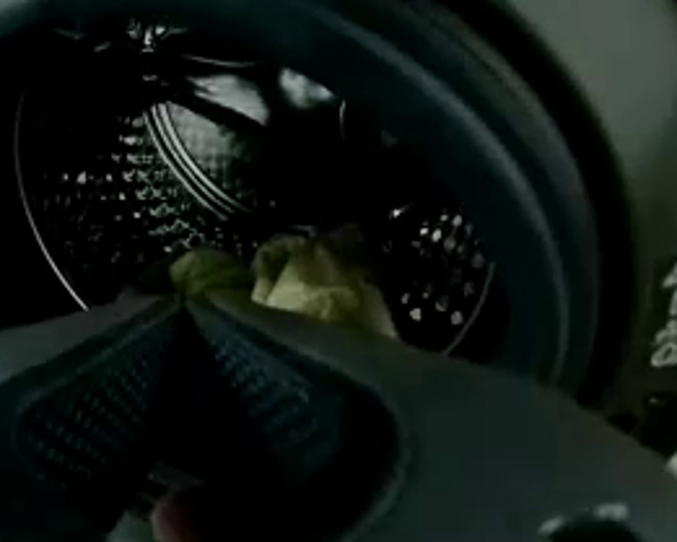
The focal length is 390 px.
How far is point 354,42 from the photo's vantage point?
0.250 feet

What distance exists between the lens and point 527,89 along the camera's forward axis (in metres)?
0.081

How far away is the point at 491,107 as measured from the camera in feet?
0.273

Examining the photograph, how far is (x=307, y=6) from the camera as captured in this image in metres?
0.071

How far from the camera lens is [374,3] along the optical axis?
6.9 cm

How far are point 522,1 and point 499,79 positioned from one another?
0.017 metres

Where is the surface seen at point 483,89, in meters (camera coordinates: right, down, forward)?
(0.033, -0.035, 0.080)

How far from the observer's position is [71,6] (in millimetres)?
71

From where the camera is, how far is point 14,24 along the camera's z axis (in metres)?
0.075

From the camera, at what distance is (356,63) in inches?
3.16

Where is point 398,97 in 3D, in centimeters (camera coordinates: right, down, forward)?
(1.5, -3.7, 8.5)

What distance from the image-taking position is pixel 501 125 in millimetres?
86

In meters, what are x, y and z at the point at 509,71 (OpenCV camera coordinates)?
(0.039, -0.038, 0.078)
